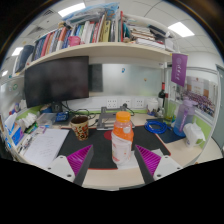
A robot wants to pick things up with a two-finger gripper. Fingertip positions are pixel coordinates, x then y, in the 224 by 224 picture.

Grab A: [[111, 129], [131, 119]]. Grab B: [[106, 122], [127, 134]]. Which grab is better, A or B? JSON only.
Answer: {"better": "A", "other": "slips"}

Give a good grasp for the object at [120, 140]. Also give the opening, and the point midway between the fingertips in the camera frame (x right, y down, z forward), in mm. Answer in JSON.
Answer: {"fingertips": [[111, 130], [133, 119]], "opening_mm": 89, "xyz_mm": [31, 36, 247]}

